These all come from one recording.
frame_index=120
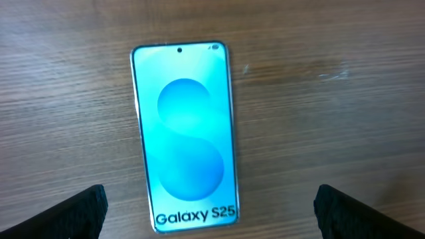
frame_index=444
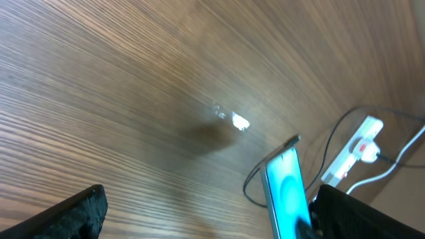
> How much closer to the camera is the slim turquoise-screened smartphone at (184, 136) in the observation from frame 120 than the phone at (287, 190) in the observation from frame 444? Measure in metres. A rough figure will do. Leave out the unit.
0.06
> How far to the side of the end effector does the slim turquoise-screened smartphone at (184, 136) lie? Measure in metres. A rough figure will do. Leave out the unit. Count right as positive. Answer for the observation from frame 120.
-0.02
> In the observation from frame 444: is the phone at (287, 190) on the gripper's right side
yes
